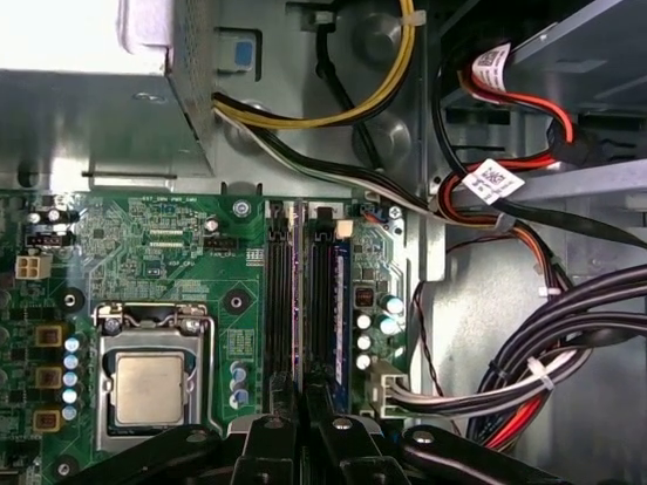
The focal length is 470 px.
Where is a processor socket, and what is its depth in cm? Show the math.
Pixel: (149, 387)
Edge pixels: (149, 352), (149, 425)
Span in the image = 425 - 352 = 73 px
Physical span ≈ 3.3 cm
Depth = focal length · physical span / span in the image = 470 · 3.3 / 73 = 21.2 cm
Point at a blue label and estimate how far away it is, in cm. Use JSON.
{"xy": [341, 309], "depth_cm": 20.2}
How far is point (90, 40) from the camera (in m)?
0.07
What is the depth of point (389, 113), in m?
0.24
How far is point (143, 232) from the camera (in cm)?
21.4
